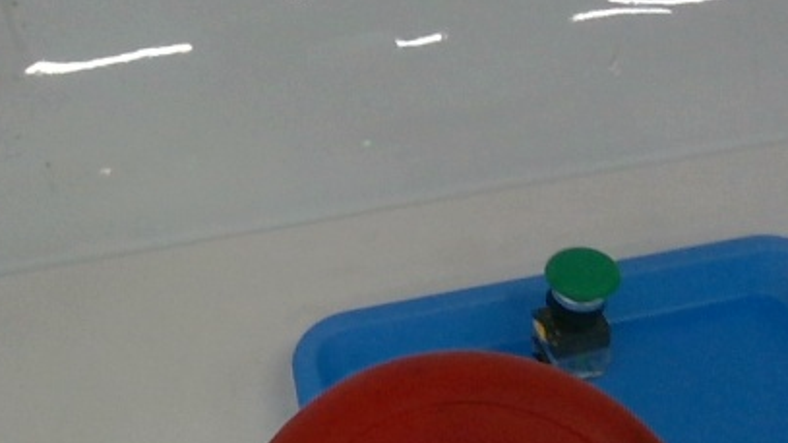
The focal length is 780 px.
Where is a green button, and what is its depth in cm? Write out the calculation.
Pixel: (583, 275)
Opposite edges: (546, 275), (620, 275)
Size in the image = 620 - 546 = 74 px
Actual size ≈ 3.7 cm
Depth = focal length × actual size / size in the image = 780 × 3.7 / 74 = 39.0 cm
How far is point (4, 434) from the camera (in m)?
0.45
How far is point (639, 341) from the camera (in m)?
0.46
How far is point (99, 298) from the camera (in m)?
0.53
